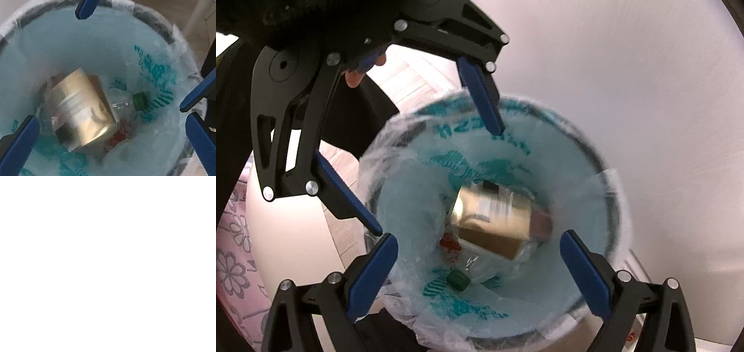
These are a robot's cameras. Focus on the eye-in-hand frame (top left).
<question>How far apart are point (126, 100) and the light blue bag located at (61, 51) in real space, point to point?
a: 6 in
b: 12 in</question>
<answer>a</answer>
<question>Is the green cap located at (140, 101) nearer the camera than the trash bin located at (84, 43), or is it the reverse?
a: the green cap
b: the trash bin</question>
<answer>b</answer>
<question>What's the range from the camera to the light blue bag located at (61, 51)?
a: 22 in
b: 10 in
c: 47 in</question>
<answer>b</answer>
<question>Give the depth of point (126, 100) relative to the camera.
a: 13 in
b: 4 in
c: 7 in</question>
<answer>a</answer>
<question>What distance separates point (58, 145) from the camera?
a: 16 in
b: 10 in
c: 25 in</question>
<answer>b</answer>
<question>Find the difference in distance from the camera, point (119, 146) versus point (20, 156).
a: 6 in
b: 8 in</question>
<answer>b</answer>
